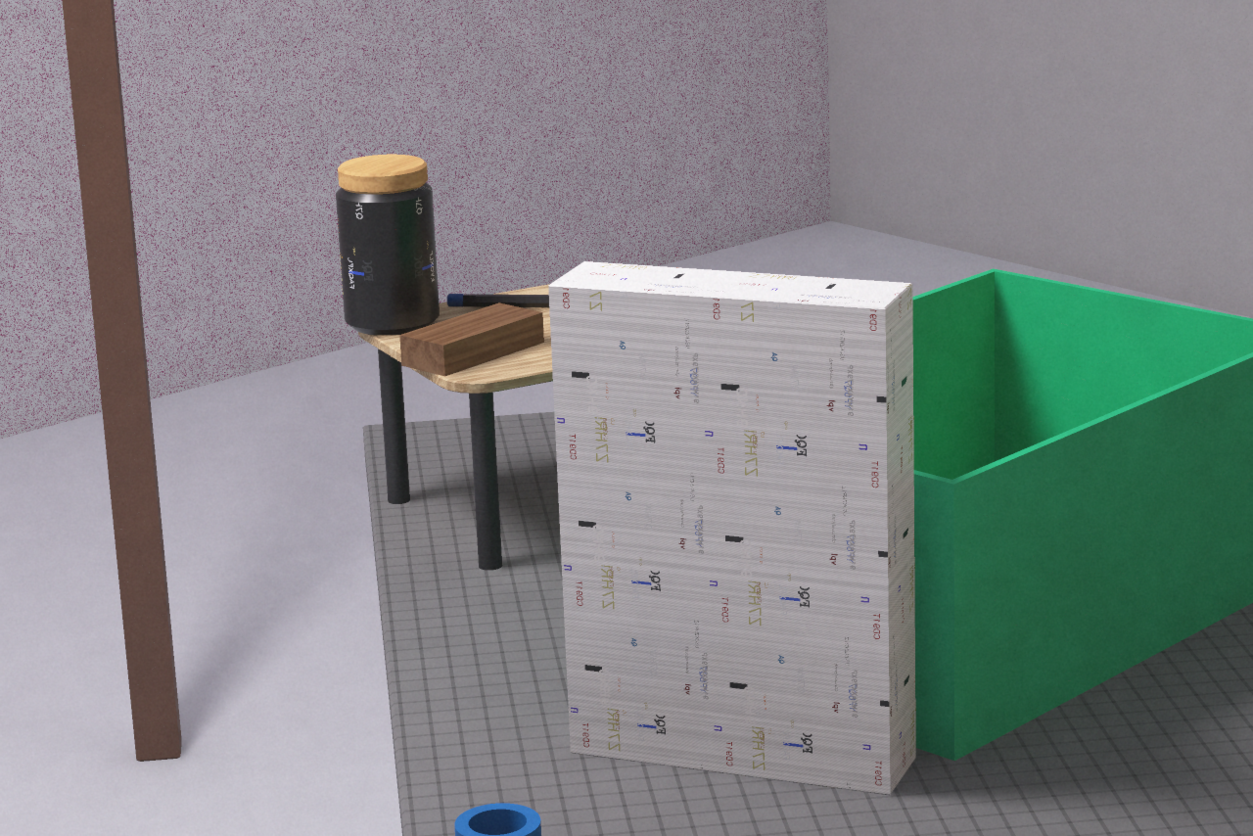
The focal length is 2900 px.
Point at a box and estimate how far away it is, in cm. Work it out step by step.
Location: (737, 521)
Opposite edges: (730, 271), (734, 773)
Apparent size = sqrt((734 - 730)**2 + (773 - 271)**2) = 502 px
Actual size ~ 29.2 cm
Distance = focal length * actual size / apparent size = 2900 * 29.2 / 502 = 168.7 cm
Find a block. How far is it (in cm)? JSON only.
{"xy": [472, 339], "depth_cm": 197.7}
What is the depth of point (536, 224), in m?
5.375
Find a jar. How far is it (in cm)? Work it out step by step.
Location: (387, 244)
Opposite edges: (381, 154), (392, 334)
Apparent size = sqrt((392 - 381)**2 + (334 - 154)**2) = 180 px
Actual size ~ 12.8 cm
Distance = focal length * actual size / apparent size = 2900 * 12.8 / 180 = 206.2 cm
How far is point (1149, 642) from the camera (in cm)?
181.0
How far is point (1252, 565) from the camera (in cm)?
188.4
